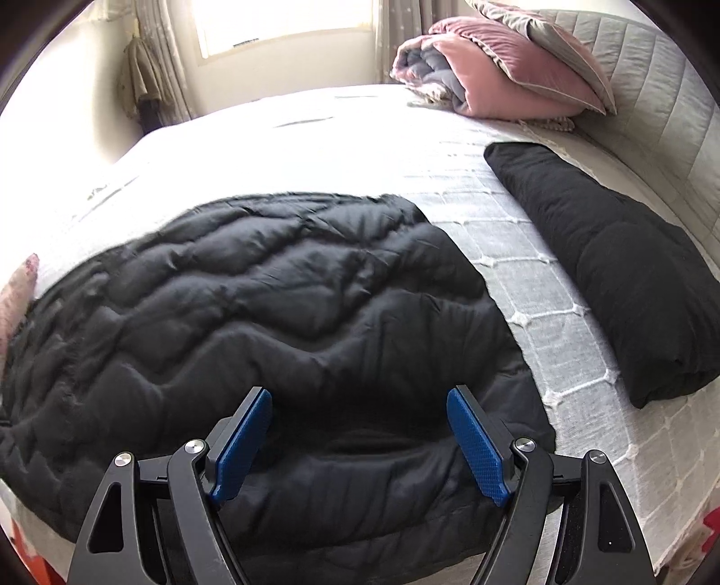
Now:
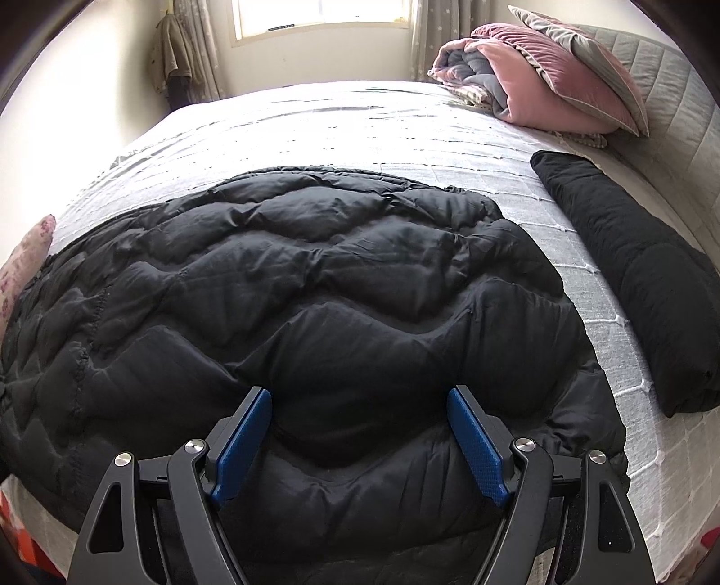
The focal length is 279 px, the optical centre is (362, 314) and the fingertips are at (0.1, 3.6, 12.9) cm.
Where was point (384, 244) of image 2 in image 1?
[290, 270]
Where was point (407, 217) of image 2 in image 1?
[320, 238]
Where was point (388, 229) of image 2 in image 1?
[297, 255]
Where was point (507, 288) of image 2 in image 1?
[411, 299]
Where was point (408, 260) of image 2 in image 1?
[311, 283]
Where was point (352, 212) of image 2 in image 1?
[268, 242]
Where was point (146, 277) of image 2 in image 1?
[107, 321]
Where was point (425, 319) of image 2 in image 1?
[324, 338]
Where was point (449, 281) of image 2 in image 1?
[349, 300]
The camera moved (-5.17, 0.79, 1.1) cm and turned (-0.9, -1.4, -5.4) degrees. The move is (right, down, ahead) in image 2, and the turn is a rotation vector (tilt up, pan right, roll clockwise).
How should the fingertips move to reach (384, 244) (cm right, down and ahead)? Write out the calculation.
Same point in image 1: (290, 270)
Lens distortion: small
Corrected for the turn = (290, 270) rotated by (0.9, 1.4, 5.4) degrees = (302, 260)
Parallax in x = 302 - 384 = -82 px
Pixels from centre = 302 - 362 = -60 px
Depth = (focal length * move right - pixels from centre * move ahead) / parallax = (279 * (-5.17) - (-60) * 1.1) / (-82) = (-1442.43 - (-66)) / (-82) = -1376.43 / (-82) = 16.8 cm
Right of the camera = (x - centre x) * depth / focal length = (384 - 362) * 16.8 / 279 = 1.3 cm
Down from the camera = (y - centre y) * depth / focal length = (244 - 314) * 16.8 / 279 = -4.2 cm
Offset = (right, down, depth) - fingertips = (1.3, -4.2, 16.8) - (0.1, 3.6, 12.9) = (1.2, -7.8, 3.9) cm
Between the fingers? no
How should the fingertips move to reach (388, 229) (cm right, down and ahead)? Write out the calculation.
Same point in image 1: (297, 255)
Lens distortion: small
Corrected for the turn = (297, 255) rotated by (0.9, 1.4, 5.4) degrees = (310, 245)
Parallax in x = 310 - 388 = -78 px
Pixels from centre = 310 - 362 = -52 px
Depth = (focal length * move right - pixels from centre * move ahead) / parallax = (279 * (-5.17) - (-52) * 1.1) / (-78) = (-1442.43 - (-57.2)) / (-78) = -1385.23 / (-78) = 17.8 cm
Right of the camera ~ 1.7 cm
Down from the camera ~ -5.6 cm
Offset = (right, down, depth) - fingertips = (1.7, -5.6, 17.8) - (0.1, 3.6, 12.9) = (1.6, -9.2, 4.9) cm
Between the fingers? no
